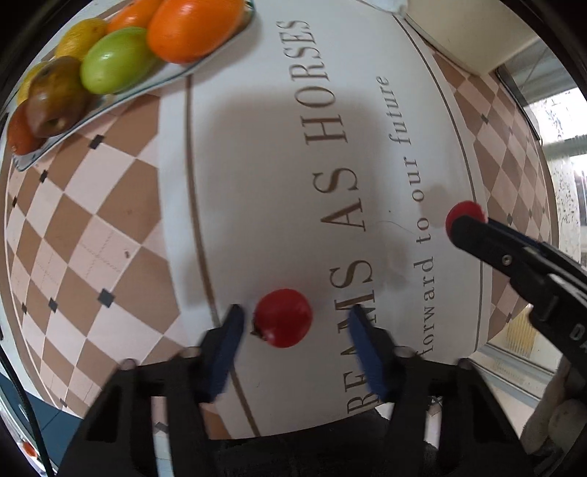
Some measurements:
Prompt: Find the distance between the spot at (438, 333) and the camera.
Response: 0.151 m

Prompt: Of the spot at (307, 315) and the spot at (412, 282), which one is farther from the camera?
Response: the spot at (412, 282)

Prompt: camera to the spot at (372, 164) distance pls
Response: 0.136 m

